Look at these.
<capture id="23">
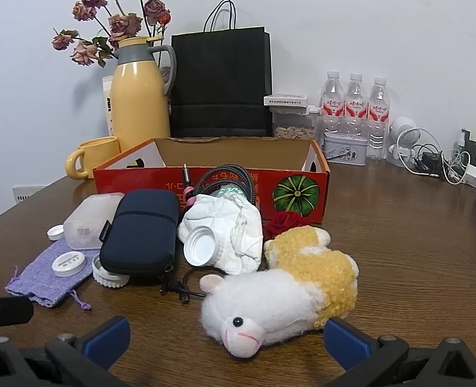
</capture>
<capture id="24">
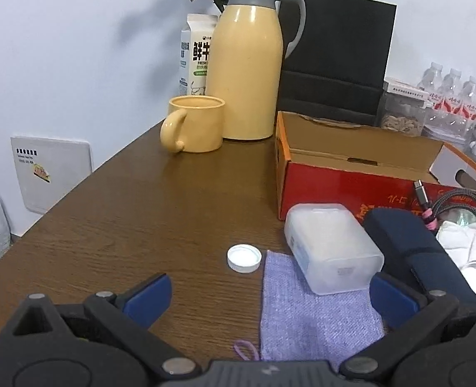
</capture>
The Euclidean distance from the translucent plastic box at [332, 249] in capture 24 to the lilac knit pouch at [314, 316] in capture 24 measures 2.2 in.
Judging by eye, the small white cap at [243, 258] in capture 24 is 10.7 in from the camera.
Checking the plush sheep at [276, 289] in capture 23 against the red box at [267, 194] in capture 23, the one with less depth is the plush sheep.
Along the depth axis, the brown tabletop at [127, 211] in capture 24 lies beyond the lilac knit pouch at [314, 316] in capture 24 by 4.7 in.
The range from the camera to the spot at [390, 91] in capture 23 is 28.2 in.
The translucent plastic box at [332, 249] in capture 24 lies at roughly 9.4 in from the camera.
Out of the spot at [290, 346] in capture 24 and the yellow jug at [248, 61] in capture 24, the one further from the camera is the yellow jug at [248, 61] in capture 24.
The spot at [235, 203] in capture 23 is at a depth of 12.6 in.
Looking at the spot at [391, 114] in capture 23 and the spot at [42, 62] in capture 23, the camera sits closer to the spot at [391, 114] in capture 23.
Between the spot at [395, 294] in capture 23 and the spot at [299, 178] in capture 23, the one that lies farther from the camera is the spot at [299, 178] in capture 23.
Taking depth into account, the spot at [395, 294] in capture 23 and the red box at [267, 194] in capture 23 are 7.9 in apart.
